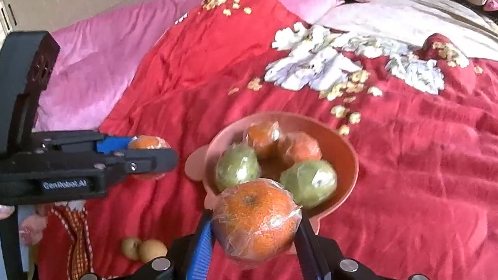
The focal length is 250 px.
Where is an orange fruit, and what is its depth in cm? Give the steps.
Pixel: (256, 217)
Edge pixels: (217, 239), (293, 201)
Size in pixels = √((293 − 217)² + (239 − 201)²) = 85 px
Real size ≈ 3.6 cm
Depth = focal length × real size / size in pixels = 250 × 3.6 / 85 = 10.6 cm
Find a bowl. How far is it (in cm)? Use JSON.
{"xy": [338, 151], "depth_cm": 22.8}
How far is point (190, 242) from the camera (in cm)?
8.9
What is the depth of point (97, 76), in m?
0.382
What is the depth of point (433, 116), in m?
0.244
